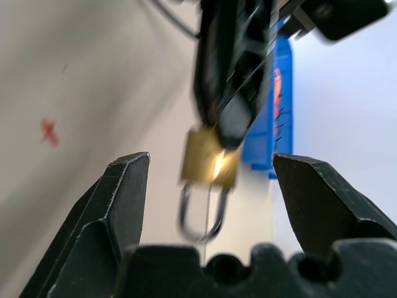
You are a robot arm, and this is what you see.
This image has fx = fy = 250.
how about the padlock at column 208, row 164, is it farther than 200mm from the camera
No
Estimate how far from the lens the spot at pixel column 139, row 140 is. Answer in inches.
8.6in
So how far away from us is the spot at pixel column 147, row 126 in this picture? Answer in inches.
9.0in
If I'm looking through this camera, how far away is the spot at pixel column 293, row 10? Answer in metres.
0.122m
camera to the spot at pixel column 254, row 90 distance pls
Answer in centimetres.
9.4cm
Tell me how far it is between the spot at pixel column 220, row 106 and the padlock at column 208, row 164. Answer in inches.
1.0in
